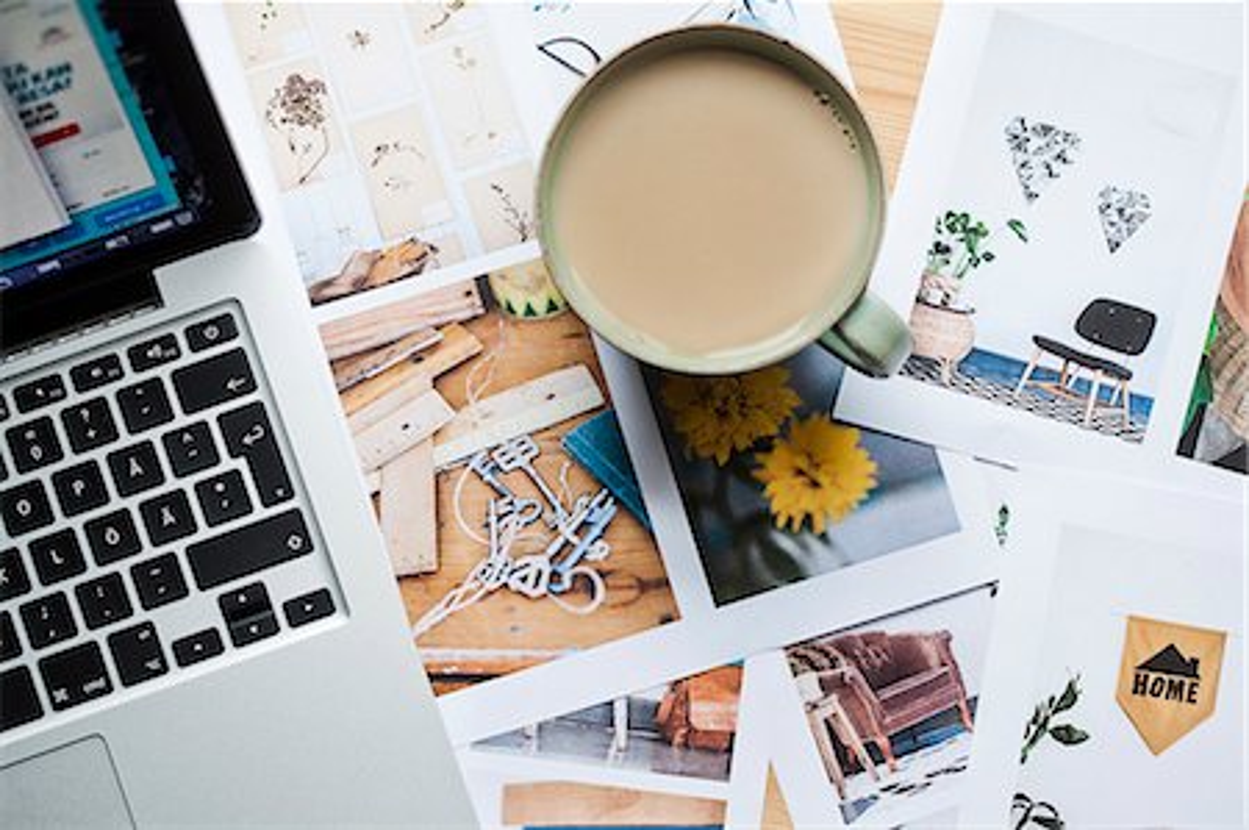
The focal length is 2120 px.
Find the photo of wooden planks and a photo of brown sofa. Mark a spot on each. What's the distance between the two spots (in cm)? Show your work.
Photo of wooden planks: pixel (462, 412), depth ≈ 70.8 cm
Photo of brown sofa: pixel (875, 692), depth ≈ 71.5 cm
Gap across the image ≈ 16.8 cm
Depth gap = 71.5 − 70.8 = 0.7 cm
Total distance = √(gap across the image² + depth gap²) = √(16.8² + 0.7²) = 16.8 cm
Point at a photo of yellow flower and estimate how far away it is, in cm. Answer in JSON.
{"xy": [792, 476], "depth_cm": 70.7}
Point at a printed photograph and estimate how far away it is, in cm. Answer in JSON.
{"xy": [1064, 229], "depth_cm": 71.0}
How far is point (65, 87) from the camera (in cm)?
61.2
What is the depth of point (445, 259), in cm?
70.6
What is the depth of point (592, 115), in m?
0.645
